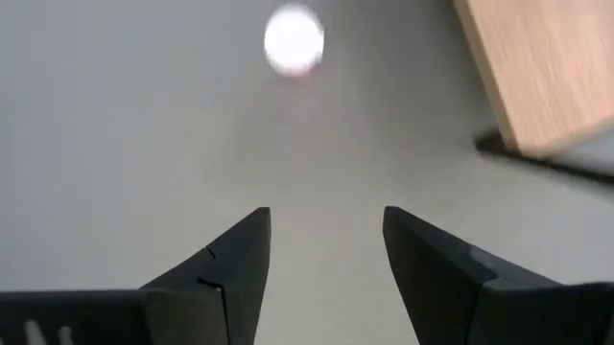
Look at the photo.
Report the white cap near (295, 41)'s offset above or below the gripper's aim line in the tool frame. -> up: 0.062 meters
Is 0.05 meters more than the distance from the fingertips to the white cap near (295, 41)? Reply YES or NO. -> NO
